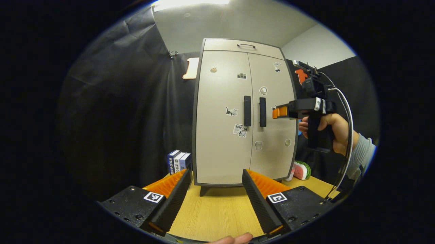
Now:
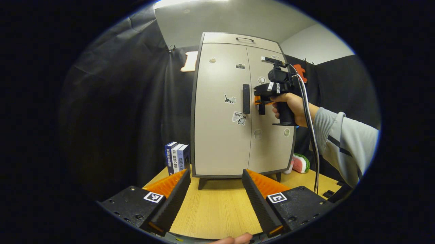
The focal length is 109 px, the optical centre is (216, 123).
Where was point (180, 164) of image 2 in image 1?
hidden
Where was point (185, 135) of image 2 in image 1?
[188, 143]
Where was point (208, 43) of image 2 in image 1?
[208, 51]
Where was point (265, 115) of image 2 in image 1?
[266, 127]
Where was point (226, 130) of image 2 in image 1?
[227, 142]
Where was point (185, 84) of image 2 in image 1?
[187, 92]
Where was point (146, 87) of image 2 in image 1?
[149, 96]
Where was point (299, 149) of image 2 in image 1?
[300, 157]
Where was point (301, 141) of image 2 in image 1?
[302, 149]
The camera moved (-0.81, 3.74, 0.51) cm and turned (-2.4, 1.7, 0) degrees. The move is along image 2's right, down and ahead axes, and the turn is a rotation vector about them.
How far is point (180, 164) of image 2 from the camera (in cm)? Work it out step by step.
In image 1: hidden, so can't triangulate
Depth ≈ 54.5 cm
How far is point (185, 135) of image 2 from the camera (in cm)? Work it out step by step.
In image 1: (188, 143)
Lens distortion: small
With the camera's turn undone = (188, 143) rotated by (2.4, -1.7, 0) degrees = (185, 138)
Parallax in y = 138 - 135 = 3 px, too small to triangulate
Depth ≈ 89.0 cm
